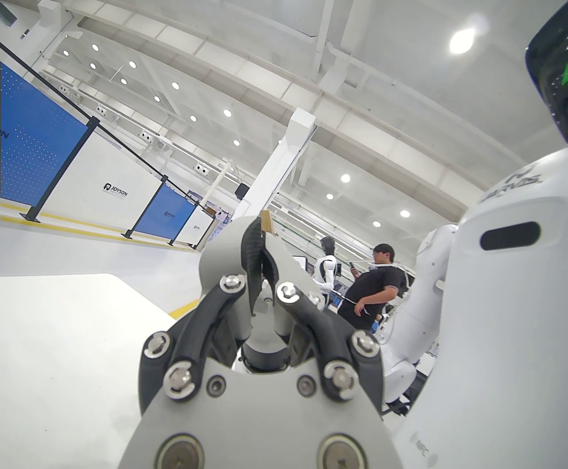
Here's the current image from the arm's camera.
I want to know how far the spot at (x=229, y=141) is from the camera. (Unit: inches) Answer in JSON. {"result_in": 294.7}
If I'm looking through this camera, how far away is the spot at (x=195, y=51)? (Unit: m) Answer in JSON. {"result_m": 5.672}
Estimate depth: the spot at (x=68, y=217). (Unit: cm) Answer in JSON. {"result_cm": 242.7}
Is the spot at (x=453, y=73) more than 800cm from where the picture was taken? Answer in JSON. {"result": false}
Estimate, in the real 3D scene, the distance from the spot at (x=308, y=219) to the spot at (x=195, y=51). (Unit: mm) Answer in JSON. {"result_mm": 6011}
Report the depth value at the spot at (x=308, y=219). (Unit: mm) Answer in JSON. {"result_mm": 7497}
